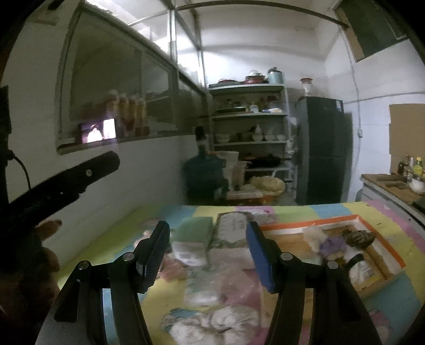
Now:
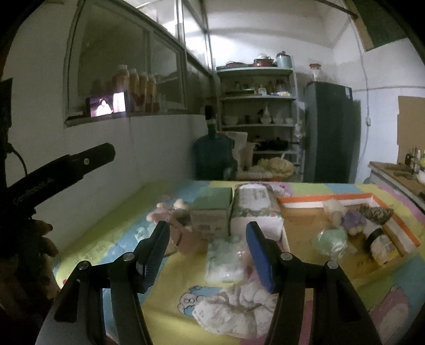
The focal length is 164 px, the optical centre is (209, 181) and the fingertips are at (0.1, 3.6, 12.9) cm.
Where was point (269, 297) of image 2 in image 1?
[238, 322]
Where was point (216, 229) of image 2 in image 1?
[195, 258]
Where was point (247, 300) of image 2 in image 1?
[219, 323]
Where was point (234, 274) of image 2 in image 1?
[209, 300]
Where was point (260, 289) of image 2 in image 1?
[230, 315]
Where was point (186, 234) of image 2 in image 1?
[168, 262]
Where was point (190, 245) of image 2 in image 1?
[172, 272]
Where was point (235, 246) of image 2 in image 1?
[212, 274]
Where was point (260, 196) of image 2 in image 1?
[238, 227]
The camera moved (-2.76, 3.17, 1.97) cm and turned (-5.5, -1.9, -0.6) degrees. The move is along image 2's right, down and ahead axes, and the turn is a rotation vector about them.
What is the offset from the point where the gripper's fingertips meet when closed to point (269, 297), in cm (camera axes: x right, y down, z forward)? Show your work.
Match in image 1: (238, 322)
Lens distortion: too large to triangulate
Estimated depth ≈ 13.8 cm
Right of the camera ≈ 6.6 cm
Down from the camera ≈ 12.9 cm
Offset = (right, down, depth) − fingertips = (6.6, 12.9, 13.8) − (0.1, 3.6, 12.9) = (6.5, 9.3, 0.9) cm
Is that point where the fingertips would close? no
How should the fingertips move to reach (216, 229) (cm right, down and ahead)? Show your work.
Match in image 1: (195, 258)
Lens distortion: too large to triangulate
Estimated depth ≈ 26.7 cm
Right of the camera ≈ 1.1 cm
Down from the camera ≈ 8.0 cm
Offset = (right, down, depth) − fingertips = (1.1, 8.0, 26.7) − (0.1, 3.6, 12.9) = (1.0, 4.4, 13.8) cm
Is that point where the fingertips would close? no
